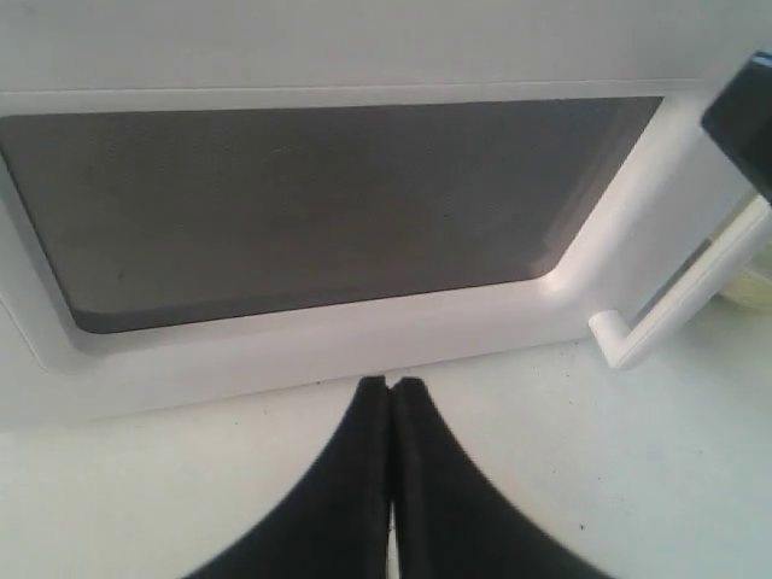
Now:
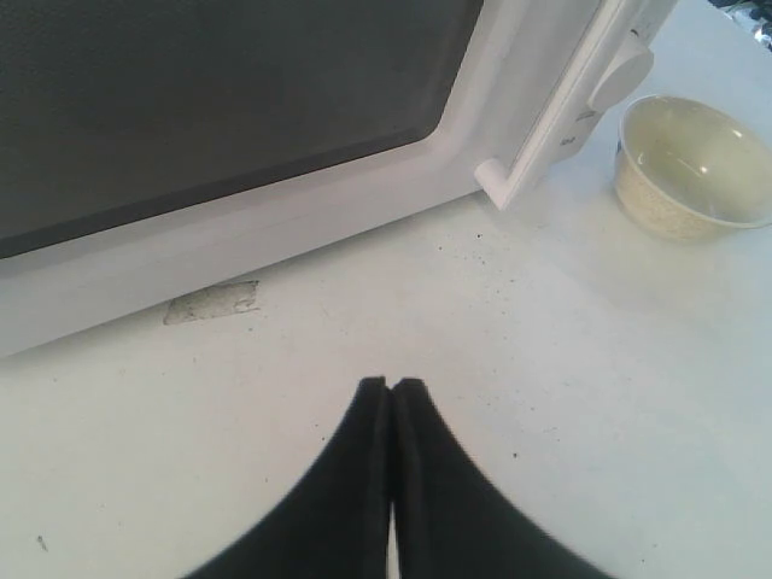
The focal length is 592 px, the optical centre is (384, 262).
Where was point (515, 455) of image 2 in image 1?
[583, 527]
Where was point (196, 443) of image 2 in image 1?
[263, 499]
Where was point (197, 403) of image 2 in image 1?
[265, 458]
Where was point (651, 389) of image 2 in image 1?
[725, 464]
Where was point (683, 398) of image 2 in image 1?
[759, 476]
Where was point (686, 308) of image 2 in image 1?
[760, 379]
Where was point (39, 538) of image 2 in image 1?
out of view
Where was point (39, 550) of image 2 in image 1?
out of view
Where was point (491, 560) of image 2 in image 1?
on the gripper
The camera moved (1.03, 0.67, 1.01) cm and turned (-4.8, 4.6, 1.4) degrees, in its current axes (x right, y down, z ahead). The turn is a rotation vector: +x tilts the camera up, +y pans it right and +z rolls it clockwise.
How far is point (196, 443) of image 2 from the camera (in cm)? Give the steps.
Same point in image 1: (263, 499)
Lens distortion: small
With the camera's turn undone = (263, 499) rotated by (4.8, -4.6, -1.4) degrees = (222, 450)
Parallax in x = 222 - 196 = 26 px
Pixels from centre = 222 - 384 = -162 px
Depth = (focal length × move right - pixels from centre × move ahead) / parallax = (592 × 1.03 - (-162) × 1.01) / 26 = (609.76 - (-163.62)) / 26 = 773.38 / 26 = 29.7 cm
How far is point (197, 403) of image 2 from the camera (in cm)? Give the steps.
Same point in image 1: (265, 458)
Lens distortion: small
With the camera's turn undone = (265, 458) rotated by (4.8, -4.6, -1.4) degrees = (222, 411)
Parallax in x = 222 - 197 = 25 px
Pixels from centre = 222 - 384 = -162 px
Depth = (focal length × move right - pixels from centre × move ahead) / parallax = (592 × 1.03 - (-162) × 1.01) / 25 = (609.76 - (-163.62)) / 25 = 773.38 / 25 = 30.9 cm
